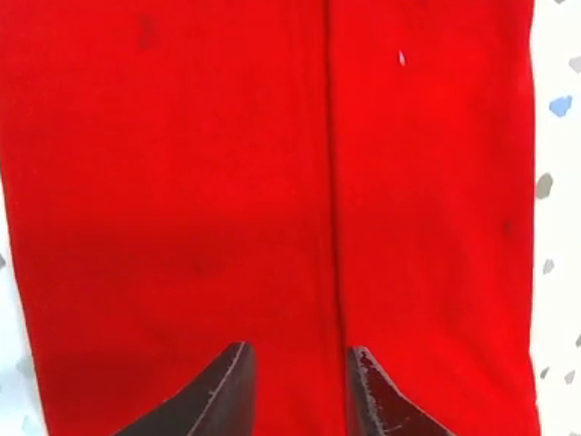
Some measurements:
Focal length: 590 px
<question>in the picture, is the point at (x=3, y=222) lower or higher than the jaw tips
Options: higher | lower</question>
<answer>higher</answer>
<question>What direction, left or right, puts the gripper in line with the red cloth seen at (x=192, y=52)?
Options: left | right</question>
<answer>left</answer>
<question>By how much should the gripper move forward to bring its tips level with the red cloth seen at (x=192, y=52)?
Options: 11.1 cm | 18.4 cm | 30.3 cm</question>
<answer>11.1 cm</answer>
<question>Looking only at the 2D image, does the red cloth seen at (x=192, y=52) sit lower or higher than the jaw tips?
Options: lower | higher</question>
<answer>higher</answer>
